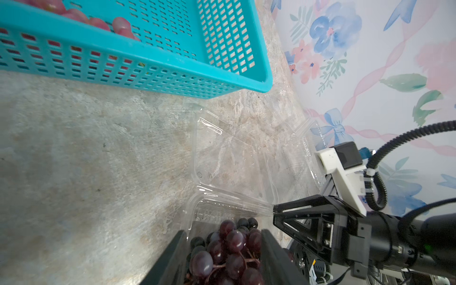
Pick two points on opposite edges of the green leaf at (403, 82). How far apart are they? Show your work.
Physical size ≈ 4.5 cm
Endpoints: (403, 74), (404, 91)
Apparent size = √((404 − 403)² + (91 − 74)²) = 17 px
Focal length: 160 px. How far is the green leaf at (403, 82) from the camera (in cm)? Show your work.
Depth = focal length × physical size / apparent size = 160 × 4.5 / 17 = 42.4 cm
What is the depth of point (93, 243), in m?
0.147
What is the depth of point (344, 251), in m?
0.168
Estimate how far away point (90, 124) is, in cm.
16.5
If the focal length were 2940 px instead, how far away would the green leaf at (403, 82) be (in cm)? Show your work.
Depth = focal length × physical size / apparent size = 2940 × 4.5 / 17 = 778.2 cm
